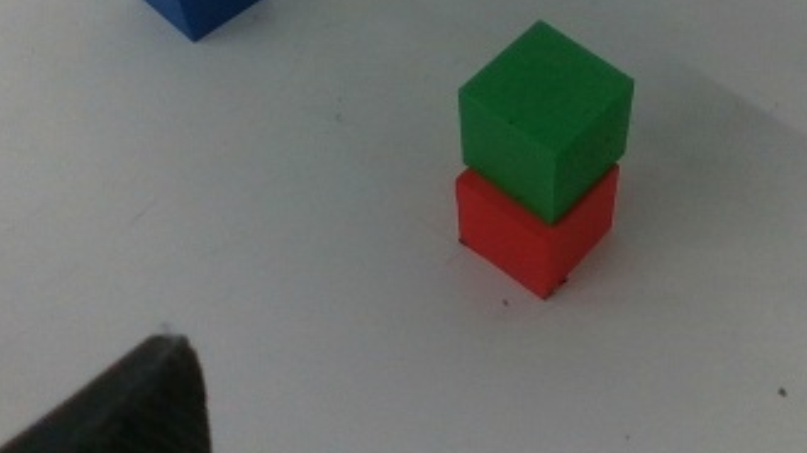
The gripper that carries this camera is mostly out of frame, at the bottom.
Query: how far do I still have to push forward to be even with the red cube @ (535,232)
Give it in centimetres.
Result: about 30.0 centimetres
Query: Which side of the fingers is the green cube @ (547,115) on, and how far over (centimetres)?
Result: right by 1.7 centimetres
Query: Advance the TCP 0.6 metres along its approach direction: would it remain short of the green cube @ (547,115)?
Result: no
